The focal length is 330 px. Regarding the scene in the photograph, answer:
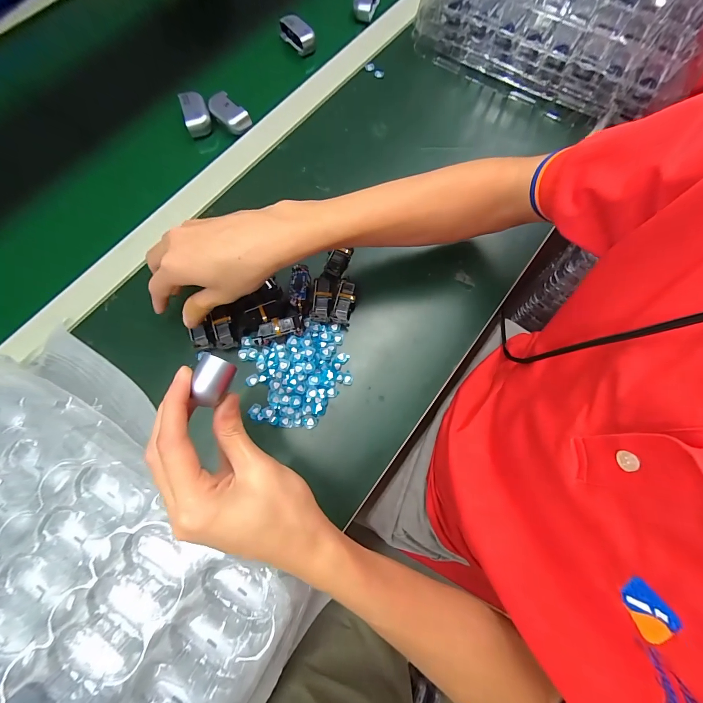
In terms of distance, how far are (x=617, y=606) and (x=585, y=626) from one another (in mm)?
34

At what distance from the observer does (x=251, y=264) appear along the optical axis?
0.839 ft

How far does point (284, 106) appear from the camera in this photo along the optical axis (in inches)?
17.51

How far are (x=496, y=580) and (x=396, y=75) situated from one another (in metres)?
0.624

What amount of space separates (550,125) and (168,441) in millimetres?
599

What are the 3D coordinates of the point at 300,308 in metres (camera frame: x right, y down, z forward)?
(-0.055, -0.046, 0.349)

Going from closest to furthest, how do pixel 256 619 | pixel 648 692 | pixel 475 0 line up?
pixel 648 692 < pixel 256 619 < pixel 475 0

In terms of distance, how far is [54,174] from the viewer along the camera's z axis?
2.266ft

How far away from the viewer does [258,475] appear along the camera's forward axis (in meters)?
0.206

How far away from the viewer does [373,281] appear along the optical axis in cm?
38.8

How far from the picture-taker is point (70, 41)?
0.591 meters

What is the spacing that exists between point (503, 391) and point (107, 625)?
0.412 m

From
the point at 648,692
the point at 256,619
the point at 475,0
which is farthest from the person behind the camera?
the point at 475,0

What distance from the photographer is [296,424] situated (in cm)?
32.5

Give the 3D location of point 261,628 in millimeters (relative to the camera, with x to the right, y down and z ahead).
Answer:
(-69, 211, 249)

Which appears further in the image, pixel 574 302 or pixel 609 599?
pixel 574 302

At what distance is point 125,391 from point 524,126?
0.612 metres

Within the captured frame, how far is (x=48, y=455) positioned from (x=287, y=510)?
0.232 m

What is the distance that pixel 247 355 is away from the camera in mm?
343

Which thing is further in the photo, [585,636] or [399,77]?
[399,77]

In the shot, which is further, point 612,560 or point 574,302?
point 574,302

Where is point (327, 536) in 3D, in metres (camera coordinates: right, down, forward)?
(-0.015, 0.119, 0.210)

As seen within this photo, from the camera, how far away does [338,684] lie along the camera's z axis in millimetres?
381
